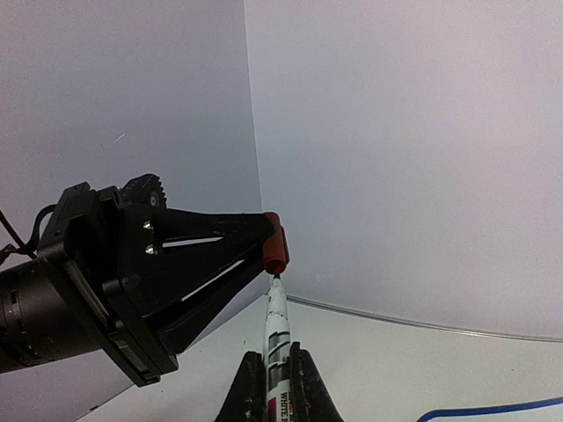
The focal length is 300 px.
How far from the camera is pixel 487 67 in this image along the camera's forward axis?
42.7cm

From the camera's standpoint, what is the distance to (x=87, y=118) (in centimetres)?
42.3

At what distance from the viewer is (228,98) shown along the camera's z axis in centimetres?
69.6

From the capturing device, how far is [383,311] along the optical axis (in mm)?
682

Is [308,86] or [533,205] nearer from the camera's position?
[533,205]

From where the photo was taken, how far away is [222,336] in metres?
0.647

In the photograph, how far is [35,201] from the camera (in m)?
0.365

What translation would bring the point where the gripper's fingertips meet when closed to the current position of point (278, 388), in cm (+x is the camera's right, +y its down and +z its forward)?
(-0.1, 0.0, -1.6)

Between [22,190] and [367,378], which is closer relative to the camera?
[22,190]

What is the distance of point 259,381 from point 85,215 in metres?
0.097

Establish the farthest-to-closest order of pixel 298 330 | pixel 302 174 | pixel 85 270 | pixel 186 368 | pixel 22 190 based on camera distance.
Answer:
pixel 302 174 → pixel 298 330 → pixel 186 368 → pixel 22 190 → pixel 85 270

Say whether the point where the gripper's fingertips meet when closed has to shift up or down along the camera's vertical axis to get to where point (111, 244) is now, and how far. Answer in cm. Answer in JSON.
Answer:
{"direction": "up", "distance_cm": 3.5}

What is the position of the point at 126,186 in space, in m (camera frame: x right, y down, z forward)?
(-0.108, -0.018, 0.203)

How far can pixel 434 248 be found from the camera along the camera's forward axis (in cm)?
57.8

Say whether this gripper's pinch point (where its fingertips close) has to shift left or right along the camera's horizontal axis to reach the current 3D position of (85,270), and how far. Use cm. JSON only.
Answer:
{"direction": "left", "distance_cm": 7.9}

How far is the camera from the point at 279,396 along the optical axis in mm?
75

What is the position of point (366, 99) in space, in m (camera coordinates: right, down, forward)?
(0.192, -0.236, 0.591)

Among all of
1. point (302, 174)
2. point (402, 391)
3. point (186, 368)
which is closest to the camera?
point (402, 391)

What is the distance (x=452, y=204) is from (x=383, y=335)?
308mm

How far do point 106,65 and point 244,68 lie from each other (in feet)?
1.267

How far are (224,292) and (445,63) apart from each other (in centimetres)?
58.2

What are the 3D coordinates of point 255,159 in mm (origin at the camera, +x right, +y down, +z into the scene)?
(-52, -139, 804)

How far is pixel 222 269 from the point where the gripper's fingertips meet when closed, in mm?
57

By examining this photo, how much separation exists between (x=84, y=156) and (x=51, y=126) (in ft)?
0.257

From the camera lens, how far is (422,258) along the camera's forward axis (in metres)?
0.597

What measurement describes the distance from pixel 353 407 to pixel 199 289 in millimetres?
420
